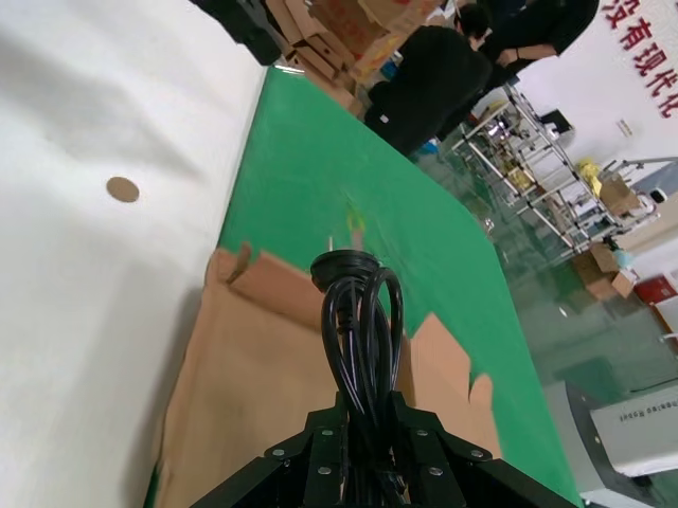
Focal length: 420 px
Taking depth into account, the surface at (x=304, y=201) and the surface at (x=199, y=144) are 5.4 inches apart.
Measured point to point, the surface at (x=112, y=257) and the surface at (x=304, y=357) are 7.0 inches apart.
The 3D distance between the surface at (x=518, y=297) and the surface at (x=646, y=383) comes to 86.7 inches.
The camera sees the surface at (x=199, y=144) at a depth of 17.5 inches.
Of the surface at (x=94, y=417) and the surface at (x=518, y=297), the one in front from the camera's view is the surface at (x=94, y=417).
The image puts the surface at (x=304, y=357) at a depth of 14.8 inches.
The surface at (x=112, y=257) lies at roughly 12.2 inches from the camera.
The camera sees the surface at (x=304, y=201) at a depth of 20.2 inches.
